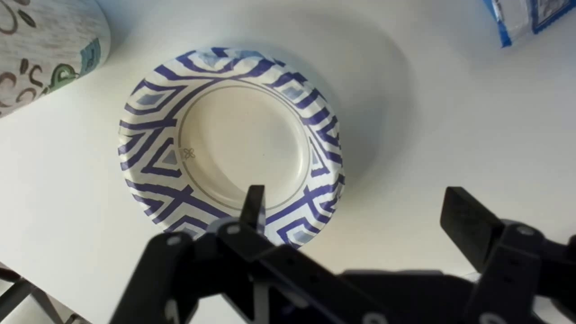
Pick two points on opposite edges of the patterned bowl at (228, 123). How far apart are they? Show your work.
Actual size ≈ 14.1 cm
Edge pixels: (120, 134), (341, 154)
Size in pixels = √((341 - 120)² + (154 - 134)²) = 222 px
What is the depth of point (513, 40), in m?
0.186
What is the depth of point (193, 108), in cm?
23.5
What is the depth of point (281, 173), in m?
0.249
